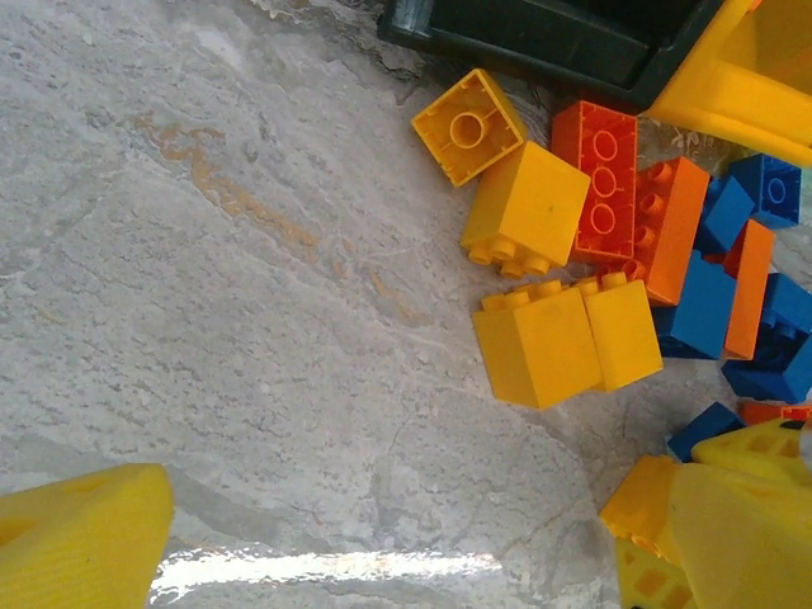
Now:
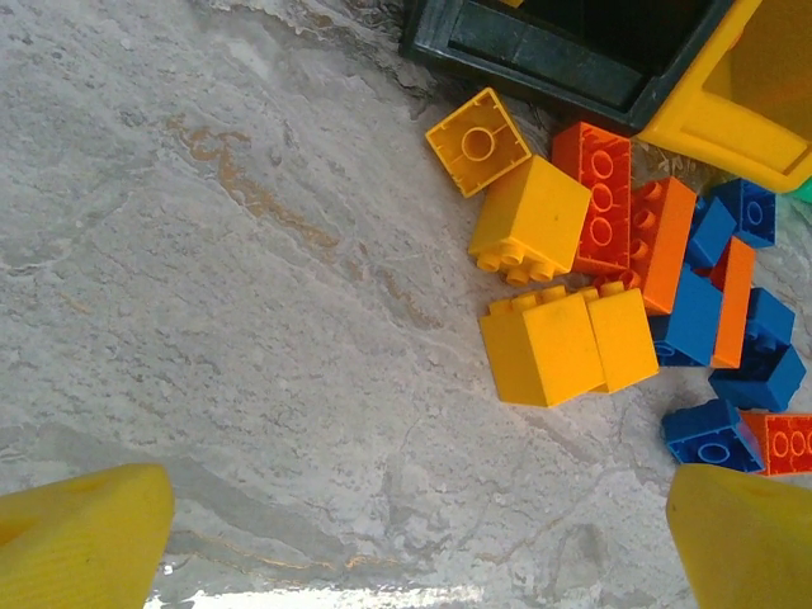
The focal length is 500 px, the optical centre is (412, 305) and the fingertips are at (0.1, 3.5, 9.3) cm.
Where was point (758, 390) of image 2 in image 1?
[773, 381]
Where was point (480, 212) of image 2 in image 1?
[473, 201]
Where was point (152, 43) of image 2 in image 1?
[116, 37]
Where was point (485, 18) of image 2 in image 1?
out of view
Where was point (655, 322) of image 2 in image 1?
[660, 315]
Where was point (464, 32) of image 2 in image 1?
[448, 9]
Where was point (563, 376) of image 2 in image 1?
[557, 375]
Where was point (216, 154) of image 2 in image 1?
[188, 152]
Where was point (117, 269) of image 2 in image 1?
[89, 278]
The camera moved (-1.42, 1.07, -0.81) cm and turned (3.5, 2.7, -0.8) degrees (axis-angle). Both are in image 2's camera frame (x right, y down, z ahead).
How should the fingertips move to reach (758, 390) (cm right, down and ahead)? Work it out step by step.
Match in image 1: (773, 381)
Lens distortion: small
Corrected for the turn = (773, 381) rotated by (-3.5, -2.7, 0.8) degrees = (741, 414)
Parallax in y = 414 − 390 = 24 px
Pixels from centre = 414 − 305 = 109 px
Depth = (focal length × move down − pixels from centre × move ahead) / parallax = (500 × 1.07 − 109 × (-0.81)) / 24 = (535 − (-88.29)) / 24 = 623.29 / 24 = 26.0 cm
Right of the camera ≈ 18.3 cm
Down from the camera ≈ 4.5 cm
Offset = (right, down, depth) − fingertips = (18.3, 4.5, 26.0) − (0.1, 3.5, 9.3) = (18.2, 1.0, 16.7) cm
Between the fingers? no
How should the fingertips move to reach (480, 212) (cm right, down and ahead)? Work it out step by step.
Match in image 1: (473, 201)
Lens distortion: small
Corrected for the turn = (473, 201) rotated by (-3.5, -2.7, 0.8) degrees = (450, 234)
Parallax in x = 450 − 480 = -30 px
Pixels from centre = 450 − 412 = 38 px
Depth = (focal length × move right − pixels from centre × move ahead) / parallax = (500 × (-1.42) − 38 × (-0.81)) / (-30) = (-710 − (-30.78)) / (-30) = -679.22 / (-30) = 22.6 cm
Right of the camera = (x − centre x) × depth / focal length = (480 − 412) × 22.6 / 500 = 3.1 cm
Down from the camera = (y − centre y) × depth / focal length = (212 − 305) × 22.6 / 500 = -4.2 cm
Offset = (right, down, depth) − fingertips = (3.1, -4.2, 22.6) − (0.1, 3.5, 9.3) = (3.0, -7.7, 13.3) cm
Between the fingers? no
